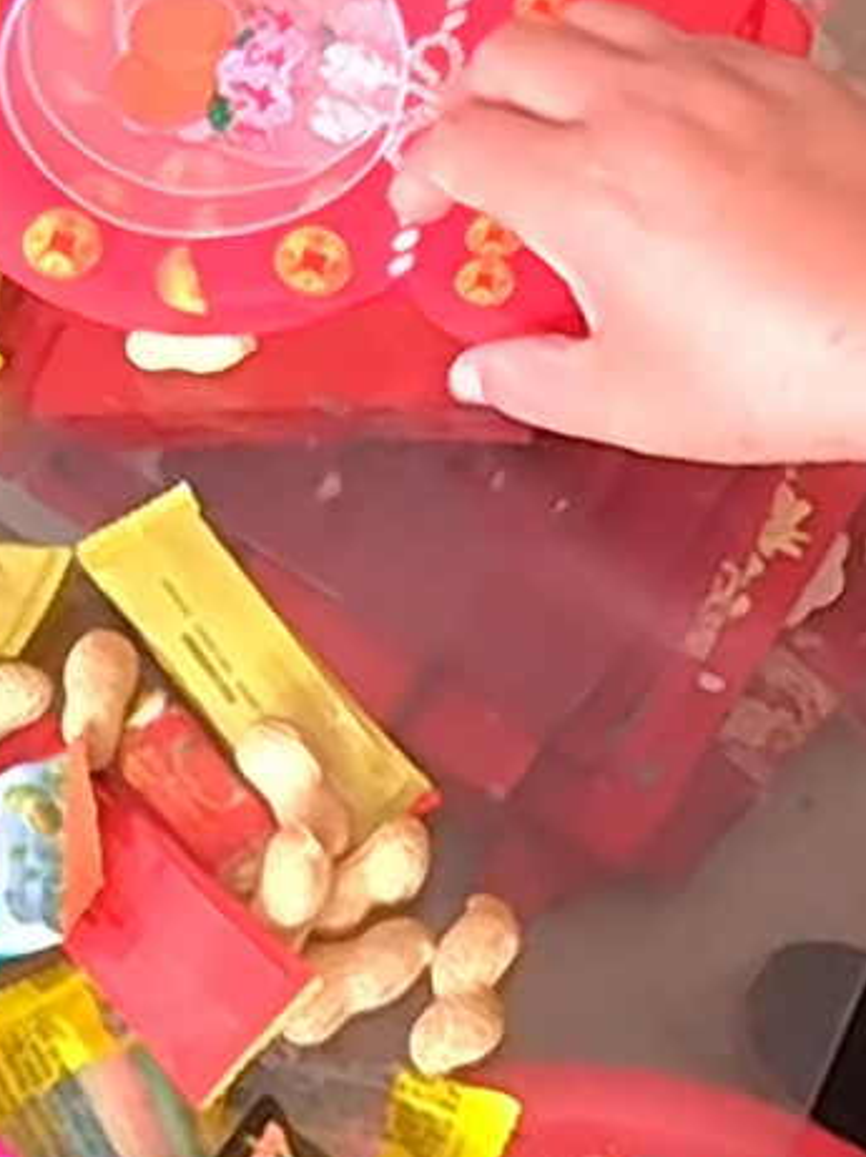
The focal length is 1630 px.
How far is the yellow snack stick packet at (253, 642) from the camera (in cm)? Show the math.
Endpoints: (124, 515), (378, 826)
True size ≈ 9.5 cm
Size in pixels = √((378 - 124)² + (826 - 515)²) = 402 px
Depth = focal length · true size / size in pixels = 1630 · 9.5 / 402 = 38.5 cm
